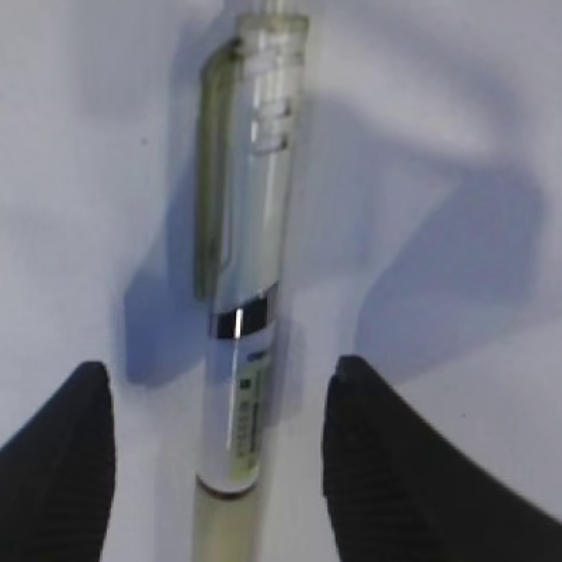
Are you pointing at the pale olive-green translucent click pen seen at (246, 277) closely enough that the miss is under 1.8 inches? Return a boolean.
True
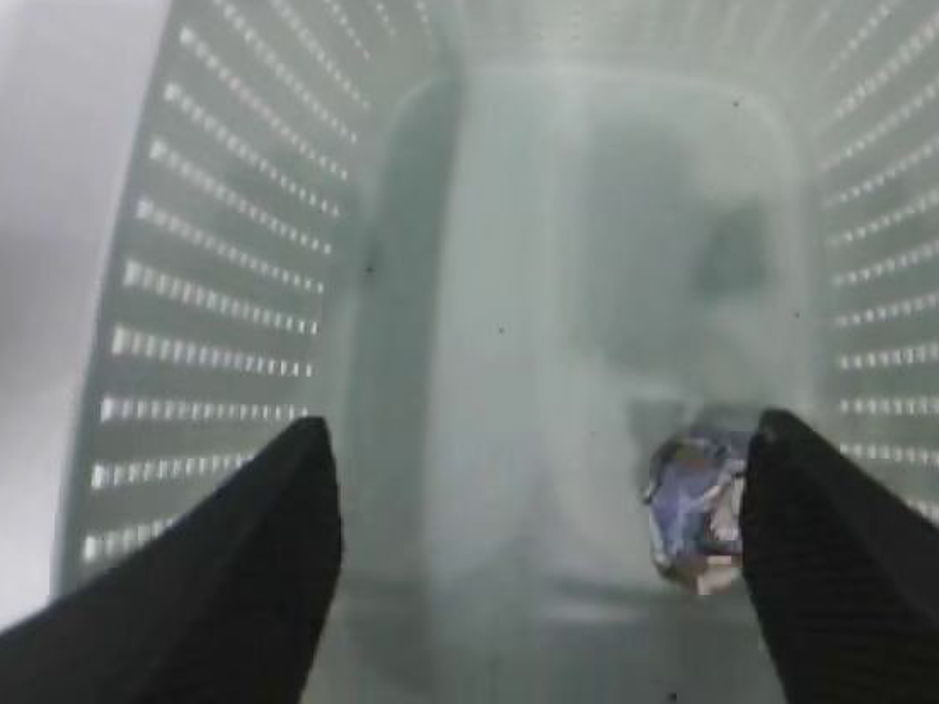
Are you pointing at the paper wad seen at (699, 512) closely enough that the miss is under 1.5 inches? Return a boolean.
False
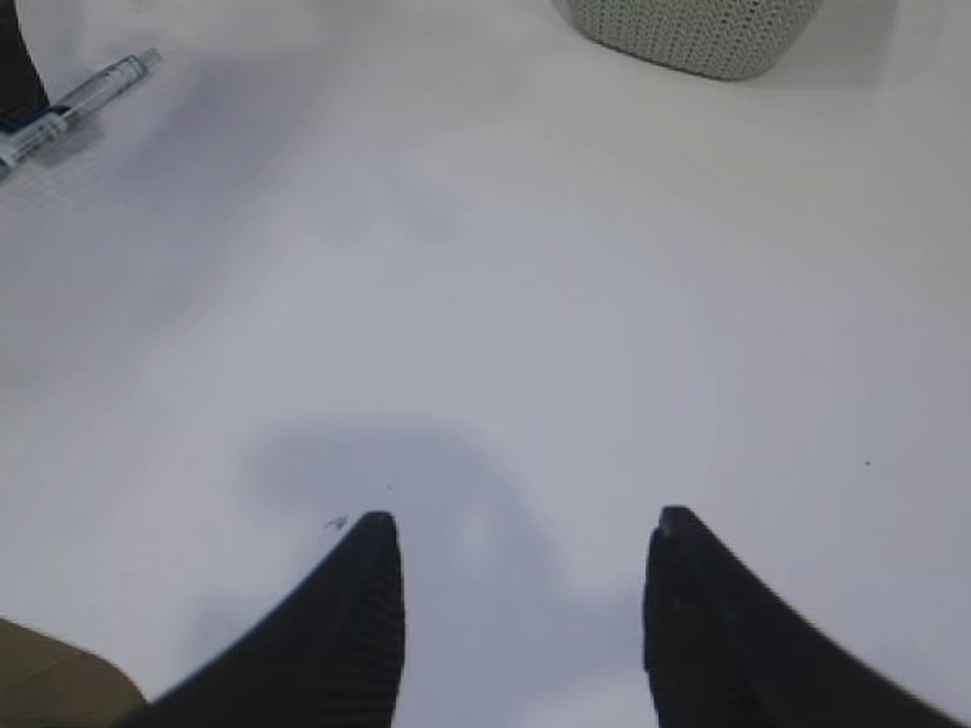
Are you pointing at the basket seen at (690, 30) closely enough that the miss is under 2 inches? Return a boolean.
False
